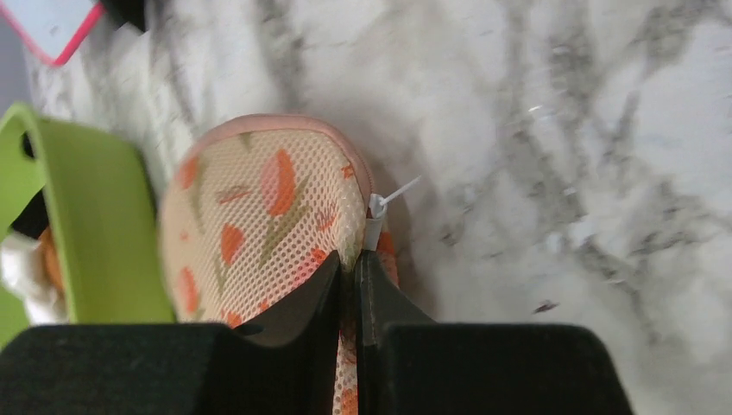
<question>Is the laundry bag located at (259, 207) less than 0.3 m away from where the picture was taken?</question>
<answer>Yes</answer>
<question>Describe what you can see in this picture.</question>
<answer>A black gripper is at a pale mesh fabric item with an orange floral print on a grey and white marbled surface, with a green container holding some items on the left.</answer>
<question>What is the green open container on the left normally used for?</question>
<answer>Holding or storing small items</answer>
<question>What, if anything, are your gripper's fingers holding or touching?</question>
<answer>They are pinching the mesh fabric item with the orange floral print.</answer>
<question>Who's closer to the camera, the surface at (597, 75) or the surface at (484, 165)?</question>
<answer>The surface at (597, 75)</answer>
